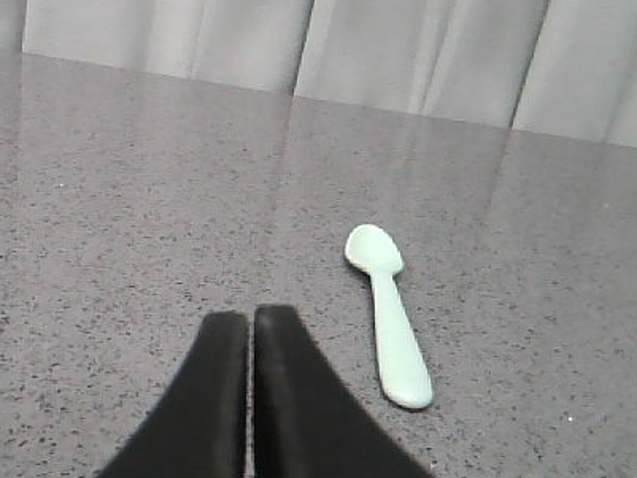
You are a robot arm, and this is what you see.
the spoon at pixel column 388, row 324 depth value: 385 mm
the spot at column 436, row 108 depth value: 809 mm
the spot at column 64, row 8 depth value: 730 mm
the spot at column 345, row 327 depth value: 393 mm
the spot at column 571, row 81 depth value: 808 mm
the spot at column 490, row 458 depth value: 327 mm
